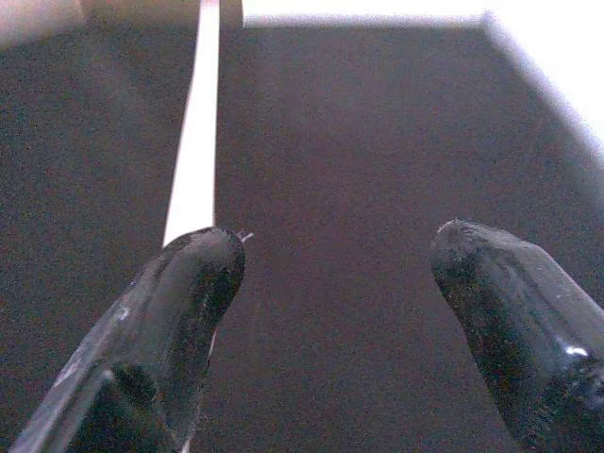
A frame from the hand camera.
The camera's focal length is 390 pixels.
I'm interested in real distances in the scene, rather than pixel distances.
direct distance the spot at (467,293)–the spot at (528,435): 27 mm.
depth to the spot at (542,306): 62 mm.
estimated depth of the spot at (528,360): 64 mm.
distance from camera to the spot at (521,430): 65 mm.
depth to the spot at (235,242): 94 mm.
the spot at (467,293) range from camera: 81 mm.
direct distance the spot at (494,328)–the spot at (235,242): 59 mm.
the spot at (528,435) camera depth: 64 mm.
